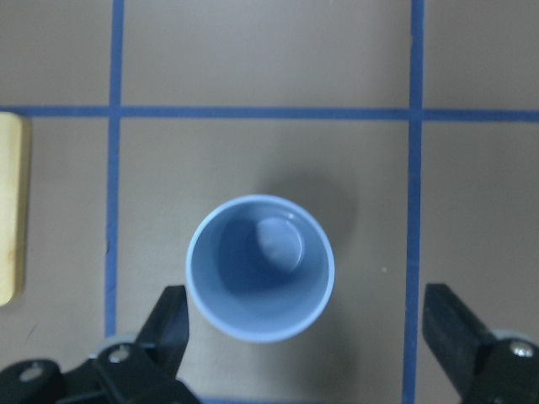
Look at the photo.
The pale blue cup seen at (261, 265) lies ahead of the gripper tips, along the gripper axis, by 15 cm.
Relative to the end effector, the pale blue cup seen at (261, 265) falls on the left.
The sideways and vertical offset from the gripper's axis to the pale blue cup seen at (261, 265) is 3 cm left and 4 cm down.
